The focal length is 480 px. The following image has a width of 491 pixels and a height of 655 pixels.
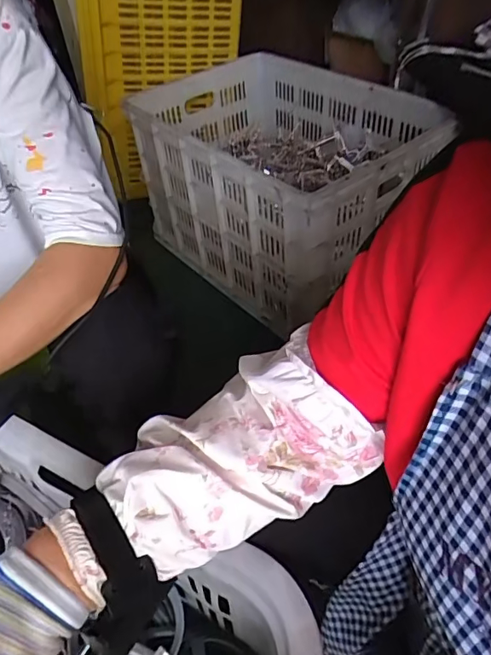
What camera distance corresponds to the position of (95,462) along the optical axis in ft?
1.61

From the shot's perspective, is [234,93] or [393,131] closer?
[393,131]

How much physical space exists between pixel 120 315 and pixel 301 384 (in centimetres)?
28.4

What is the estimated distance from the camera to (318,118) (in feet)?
4.25

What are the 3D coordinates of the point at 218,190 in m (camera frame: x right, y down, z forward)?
(-0.056, -0.287, 1.015)

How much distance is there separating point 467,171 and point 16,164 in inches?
17.31

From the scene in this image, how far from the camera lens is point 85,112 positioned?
0.57 meters

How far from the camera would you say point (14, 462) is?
0.55 meters

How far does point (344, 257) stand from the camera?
0.98 metres

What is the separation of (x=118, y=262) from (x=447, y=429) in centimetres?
39.0

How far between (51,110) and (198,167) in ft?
1.89

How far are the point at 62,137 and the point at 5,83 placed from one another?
0.07 m

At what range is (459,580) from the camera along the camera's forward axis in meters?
0.25

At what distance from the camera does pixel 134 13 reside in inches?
48.49

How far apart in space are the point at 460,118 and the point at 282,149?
16.26 inches

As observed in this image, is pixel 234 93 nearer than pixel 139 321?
No

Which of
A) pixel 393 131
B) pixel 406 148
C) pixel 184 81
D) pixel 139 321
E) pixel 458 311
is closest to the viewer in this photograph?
pixel 458 311

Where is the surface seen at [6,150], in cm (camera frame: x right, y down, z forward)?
(-24.2, -17.9, 48.8)

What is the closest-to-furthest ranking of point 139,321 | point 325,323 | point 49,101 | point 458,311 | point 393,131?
point 458,311
point 325,323
point 49,101
point 139,321
point 393,131

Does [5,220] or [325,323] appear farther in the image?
[5,220]

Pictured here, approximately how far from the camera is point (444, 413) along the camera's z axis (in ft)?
0.86

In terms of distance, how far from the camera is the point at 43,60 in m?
0.48

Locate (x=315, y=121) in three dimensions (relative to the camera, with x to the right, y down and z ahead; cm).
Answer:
(19.0, -55.5, 130.3)
